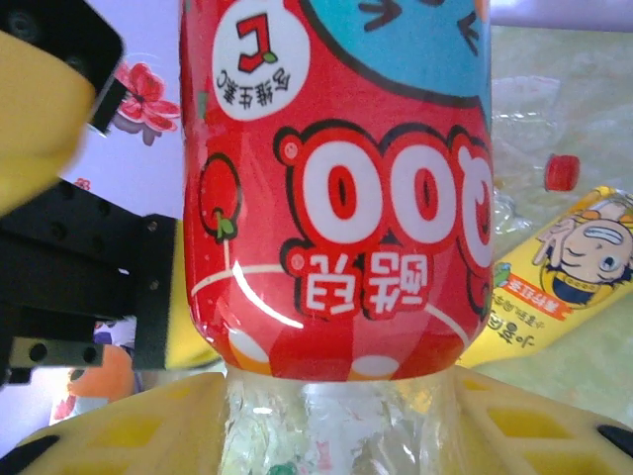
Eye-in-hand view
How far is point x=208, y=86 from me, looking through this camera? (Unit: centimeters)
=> About 6.8 cm.
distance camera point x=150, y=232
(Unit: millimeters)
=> 159 mm, roughly.
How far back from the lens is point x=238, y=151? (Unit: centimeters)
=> Roughly 6.5 cm from the viewpoint.
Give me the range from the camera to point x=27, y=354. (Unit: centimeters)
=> Close to 12.2 cm.
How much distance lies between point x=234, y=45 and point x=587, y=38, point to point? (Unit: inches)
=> approx 19.3 in
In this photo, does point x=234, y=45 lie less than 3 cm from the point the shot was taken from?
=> No.
